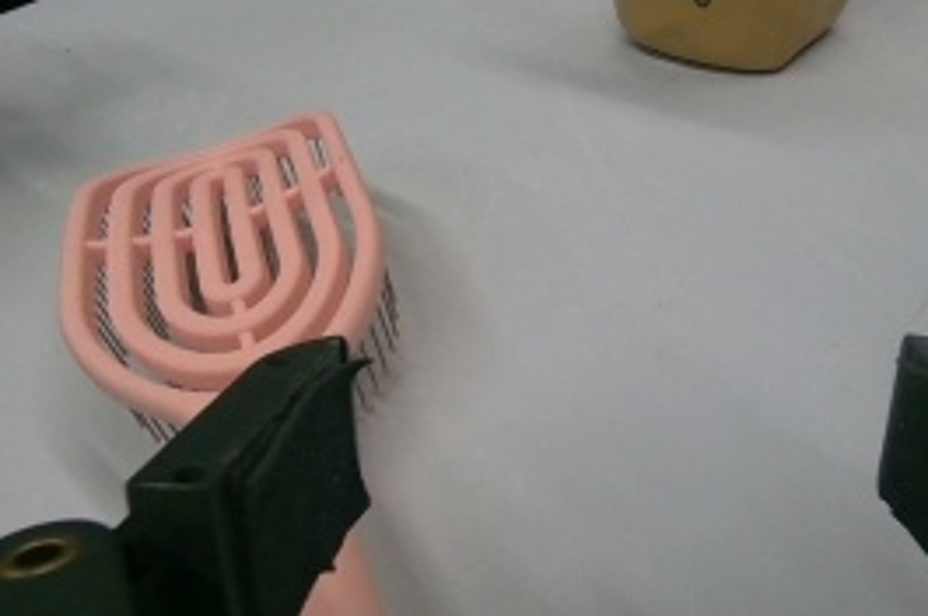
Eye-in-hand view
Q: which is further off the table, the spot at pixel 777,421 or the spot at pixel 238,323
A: spot at pixel 238,323
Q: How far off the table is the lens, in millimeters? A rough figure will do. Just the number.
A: 132
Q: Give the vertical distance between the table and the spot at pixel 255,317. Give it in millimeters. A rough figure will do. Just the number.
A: 28
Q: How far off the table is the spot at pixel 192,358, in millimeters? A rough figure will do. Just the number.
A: 28
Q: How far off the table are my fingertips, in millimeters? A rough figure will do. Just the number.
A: 46
